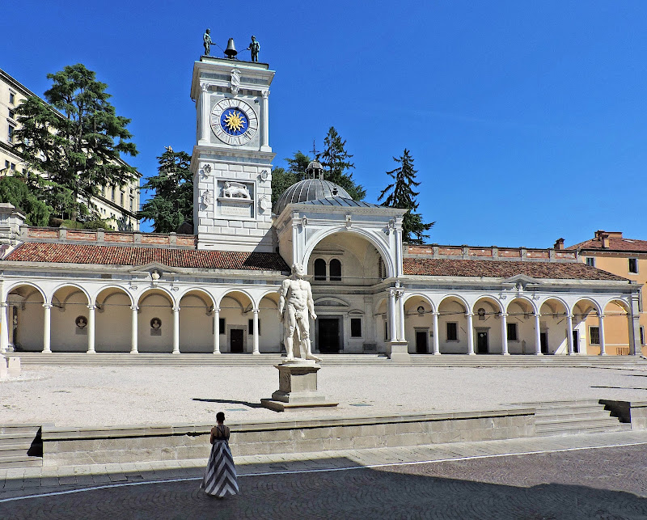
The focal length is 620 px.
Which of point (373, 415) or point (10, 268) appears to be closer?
point (373, 415)

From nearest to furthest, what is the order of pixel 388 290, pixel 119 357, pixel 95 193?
pixel 119 357, pixel 388 290, pixel 95 193

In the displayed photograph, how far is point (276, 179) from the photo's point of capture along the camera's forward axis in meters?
60.3

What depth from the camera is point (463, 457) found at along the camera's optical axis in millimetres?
10930

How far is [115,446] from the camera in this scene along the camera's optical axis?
10055mm

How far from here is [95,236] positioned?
1444 inches

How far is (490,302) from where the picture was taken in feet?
135

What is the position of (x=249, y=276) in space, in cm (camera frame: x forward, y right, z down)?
(3531, -420, 92)

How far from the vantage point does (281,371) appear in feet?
47.5

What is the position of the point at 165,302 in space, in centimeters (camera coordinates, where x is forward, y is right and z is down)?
(3619, -920, 249)

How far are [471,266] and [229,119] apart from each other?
18.4 m

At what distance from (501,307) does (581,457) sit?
2818cm

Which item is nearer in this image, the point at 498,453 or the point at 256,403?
the point at 498,453

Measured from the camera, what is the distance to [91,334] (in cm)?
3250

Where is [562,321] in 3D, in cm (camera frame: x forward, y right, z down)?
(4219, 1621, 417)

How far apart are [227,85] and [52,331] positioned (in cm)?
1867

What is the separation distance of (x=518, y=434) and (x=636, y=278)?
39415 mm

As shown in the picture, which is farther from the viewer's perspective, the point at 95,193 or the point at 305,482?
the point at 95,193

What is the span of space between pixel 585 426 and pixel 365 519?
840cm

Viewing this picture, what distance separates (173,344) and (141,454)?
25788 mm

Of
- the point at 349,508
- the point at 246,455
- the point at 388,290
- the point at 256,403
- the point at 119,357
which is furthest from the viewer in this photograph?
the point at 388,290

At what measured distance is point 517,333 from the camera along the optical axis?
41.8 metres

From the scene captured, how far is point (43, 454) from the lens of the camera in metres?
9.76
